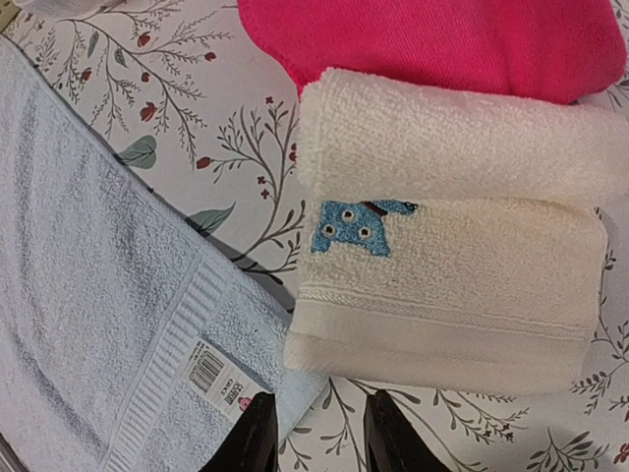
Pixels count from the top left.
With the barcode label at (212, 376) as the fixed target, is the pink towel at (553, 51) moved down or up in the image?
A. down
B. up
A.
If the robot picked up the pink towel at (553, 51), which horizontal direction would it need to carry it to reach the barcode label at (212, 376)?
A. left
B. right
A.
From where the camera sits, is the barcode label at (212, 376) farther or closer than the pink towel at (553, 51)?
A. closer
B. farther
B.
